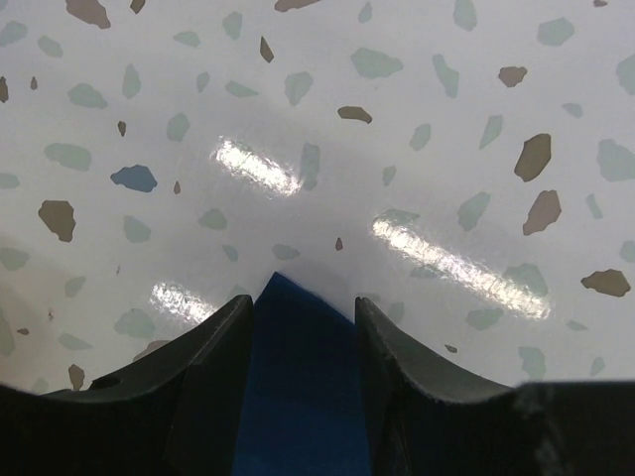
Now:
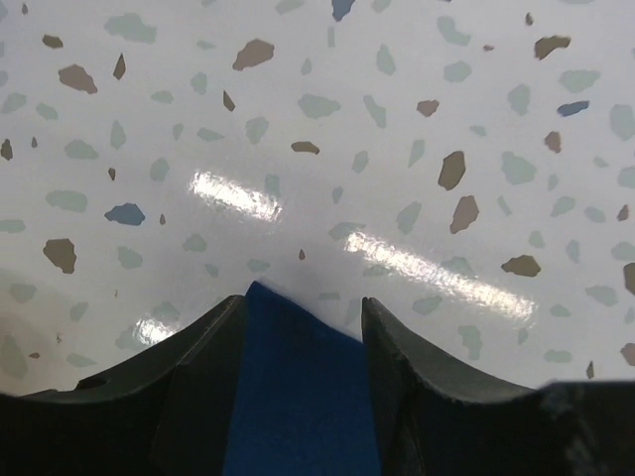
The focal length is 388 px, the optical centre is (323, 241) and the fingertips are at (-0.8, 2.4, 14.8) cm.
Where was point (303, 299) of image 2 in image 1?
[335, 298]
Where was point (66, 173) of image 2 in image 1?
[69, 123]
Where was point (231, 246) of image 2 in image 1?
[256, 226]
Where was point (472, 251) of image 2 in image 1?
[547, 258]
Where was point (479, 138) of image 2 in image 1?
[573, 119]
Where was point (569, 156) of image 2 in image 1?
out of view
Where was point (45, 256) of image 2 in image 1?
[40, 219]
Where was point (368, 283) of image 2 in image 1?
[416, 285]
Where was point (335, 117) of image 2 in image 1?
[395, 79]
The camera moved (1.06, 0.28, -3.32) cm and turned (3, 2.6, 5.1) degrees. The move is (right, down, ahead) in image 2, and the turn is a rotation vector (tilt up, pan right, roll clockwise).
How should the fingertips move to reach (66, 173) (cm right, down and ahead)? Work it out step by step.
Same point in image 1: (69, 123)
Lens distortion: small
Corrected for the turn = (69, 123) rotated by (-3, -2.6, -5.1) degrees = (38, 166)
Shift in x = 38 - 66 = -28 px
Pixels from centre = 38 - 323 = -285 px
Depth = (focal length × move right - pixels from centre × move ahead) / shift = (388 × 1.06 - (-285) × (-3.32)) / (-28) = (411.28 - 946.2) / (-28) = -534.92 / (-28) = 19.1 cm
Right of the camera ≈ -12.8 cm
Down from the camera ≈ -3.4 cm
From the fingertips = (right, down, depth) - fingertips = (-12.8, -3.4, 19.1) - (-0.8, 2.4, 14.8) = (-12.0, -5.8, 4.3) cm
Would the fingertips close on that exact spot? no
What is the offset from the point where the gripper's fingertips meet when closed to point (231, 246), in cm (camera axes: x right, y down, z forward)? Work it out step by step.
Same point in image 1: (256, 226)
Lens distortion: small
Corrected for the turn = (256, 226) rotated by (-3, -2.6, -5.1) degrees = (238, 253)
Shift in x = 238 - 231 = 7 px, too small to triangulate
Depth by eye ≈ 19.5 cm
Right of the camera = (x - centre x) × depth / focal length = (231 - 323) × 19.5 / 388 = -4.6 cm
Down from the camera = (y - centre y) × depth / focal length = (246 - 241) × 19.5 / 388 = 0.3 cm
From the fingertips = (right, down, depth) - fingertips = (-4.6, 0.3, 19.5) - (-0.8, 2.4, 14.8) = (-3.8, -2.1, 4.7) cm
Would the fingertips close on that exact spot? no
